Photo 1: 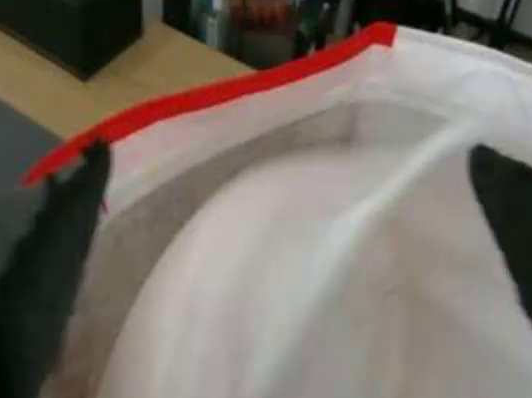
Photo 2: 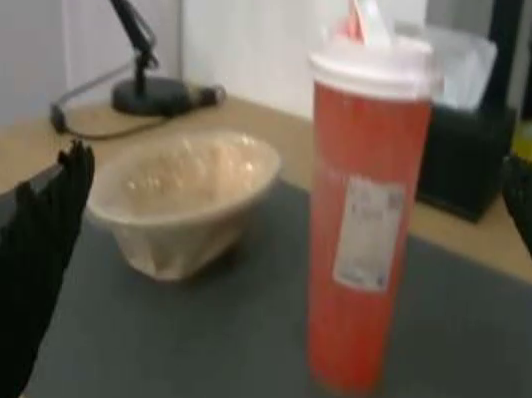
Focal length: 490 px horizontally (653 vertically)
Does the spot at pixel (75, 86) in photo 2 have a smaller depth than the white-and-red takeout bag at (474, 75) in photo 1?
no
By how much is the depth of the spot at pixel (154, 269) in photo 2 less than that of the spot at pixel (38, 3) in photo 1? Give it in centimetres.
15.2 cm
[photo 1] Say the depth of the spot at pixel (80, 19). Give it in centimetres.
58.7 cm
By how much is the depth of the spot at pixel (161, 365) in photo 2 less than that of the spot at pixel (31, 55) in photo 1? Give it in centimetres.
26.5 cm
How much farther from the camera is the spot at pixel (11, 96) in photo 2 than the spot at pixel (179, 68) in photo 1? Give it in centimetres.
49.4 cm
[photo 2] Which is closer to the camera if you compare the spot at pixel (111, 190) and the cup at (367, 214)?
the cup at (367, 214)
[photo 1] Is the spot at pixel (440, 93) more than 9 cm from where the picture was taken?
yes
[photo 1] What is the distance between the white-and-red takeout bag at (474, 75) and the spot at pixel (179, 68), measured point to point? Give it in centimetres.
53.0 cm
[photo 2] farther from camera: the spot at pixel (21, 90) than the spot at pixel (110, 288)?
yes
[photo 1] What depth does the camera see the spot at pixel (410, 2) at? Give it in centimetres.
213.7 cm
